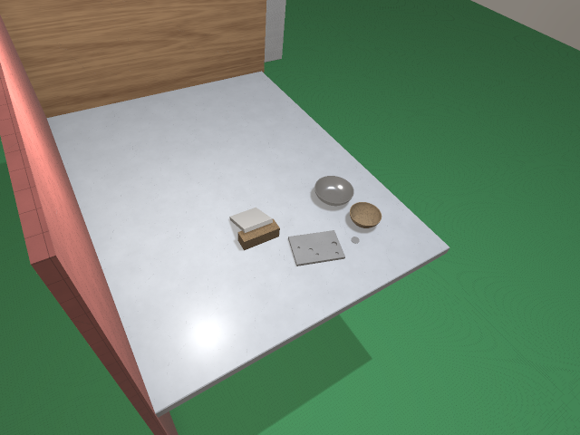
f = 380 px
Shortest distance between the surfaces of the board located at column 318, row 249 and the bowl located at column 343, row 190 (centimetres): 8.3
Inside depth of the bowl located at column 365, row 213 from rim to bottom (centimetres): 3.1
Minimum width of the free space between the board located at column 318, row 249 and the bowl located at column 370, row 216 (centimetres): 5.9
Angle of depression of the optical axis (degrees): 48
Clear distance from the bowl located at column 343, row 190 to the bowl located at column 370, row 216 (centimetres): 1.9
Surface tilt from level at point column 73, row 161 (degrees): 0
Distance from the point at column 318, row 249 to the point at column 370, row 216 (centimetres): 21.1
